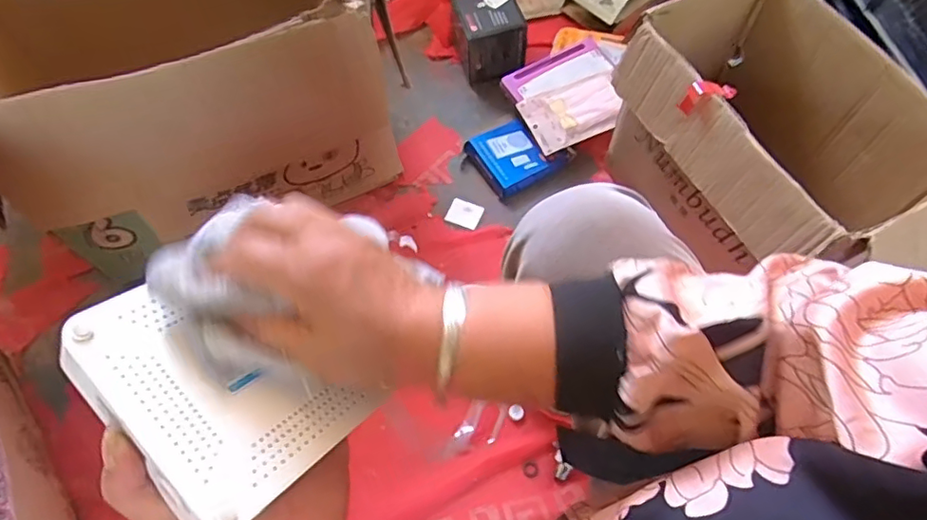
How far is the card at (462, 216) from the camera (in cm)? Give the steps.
Edge pixels: (448, 208), (480, 220)
Physical span ≈ 5.7 cm
Span in pixels = sqrt((480 - 448)^2 + (220 - 208)^2) = 34 px
Focal length ≈ 580 px
Depth = focal length * physical span / span in pixels = 580 * 5.7 / 34 = 97.2 cm
